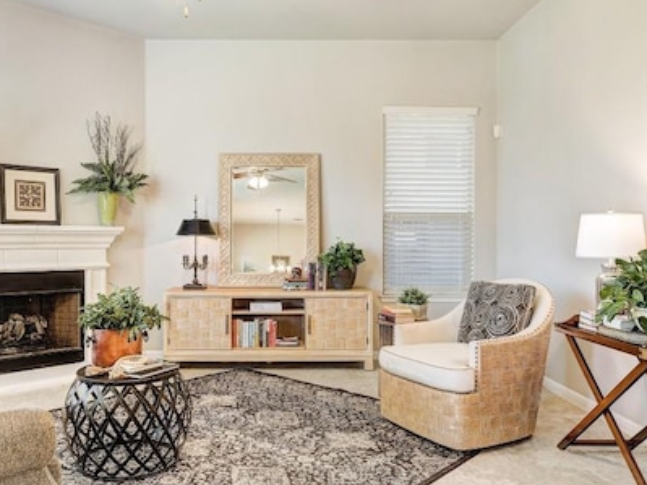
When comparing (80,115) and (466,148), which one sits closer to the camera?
(80,115)

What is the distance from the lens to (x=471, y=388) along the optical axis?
2667 millimetres

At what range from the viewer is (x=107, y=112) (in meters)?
4.13

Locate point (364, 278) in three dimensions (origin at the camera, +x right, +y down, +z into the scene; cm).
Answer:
(35, 33, 467)

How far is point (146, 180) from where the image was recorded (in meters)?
4.33

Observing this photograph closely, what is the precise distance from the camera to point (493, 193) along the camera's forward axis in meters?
4.82

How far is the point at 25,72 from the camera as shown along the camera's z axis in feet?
12.1

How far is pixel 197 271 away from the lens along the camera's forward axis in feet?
14.4

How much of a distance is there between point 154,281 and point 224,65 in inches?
81.8

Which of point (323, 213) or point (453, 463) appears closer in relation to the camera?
point (453, 463)

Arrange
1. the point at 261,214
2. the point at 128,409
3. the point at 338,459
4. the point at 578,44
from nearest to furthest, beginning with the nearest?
the point at 128,409, the point at 338,459, the point at 578,44, the point at 261,214

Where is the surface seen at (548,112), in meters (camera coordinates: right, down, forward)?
(1.63, -0.96, 3.97)

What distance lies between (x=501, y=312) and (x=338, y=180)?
6.79 feet

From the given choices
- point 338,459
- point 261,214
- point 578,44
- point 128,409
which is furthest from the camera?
point 261,214

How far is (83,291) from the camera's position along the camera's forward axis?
3.89 meters

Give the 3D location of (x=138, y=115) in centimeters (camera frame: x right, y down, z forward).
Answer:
(-167, -114, 431)

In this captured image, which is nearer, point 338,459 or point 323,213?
point 338,459

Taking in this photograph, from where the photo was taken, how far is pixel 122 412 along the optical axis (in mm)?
2829

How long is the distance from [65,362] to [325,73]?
339 cm

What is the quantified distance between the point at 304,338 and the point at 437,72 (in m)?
2.70

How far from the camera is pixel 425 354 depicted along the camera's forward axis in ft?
9.59

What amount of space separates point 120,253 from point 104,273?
0.28m

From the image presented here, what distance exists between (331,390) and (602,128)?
246 cm
